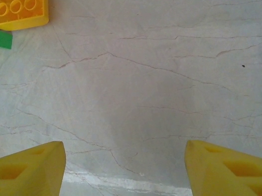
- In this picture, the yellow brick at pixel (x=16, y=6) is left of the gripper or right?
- Left
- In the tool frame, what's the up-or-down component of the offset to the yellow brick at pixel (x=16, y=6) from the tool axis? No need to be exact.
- 5cm up
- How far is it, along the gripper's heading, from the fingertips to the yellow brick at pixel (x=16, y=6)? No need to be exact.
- 12cm
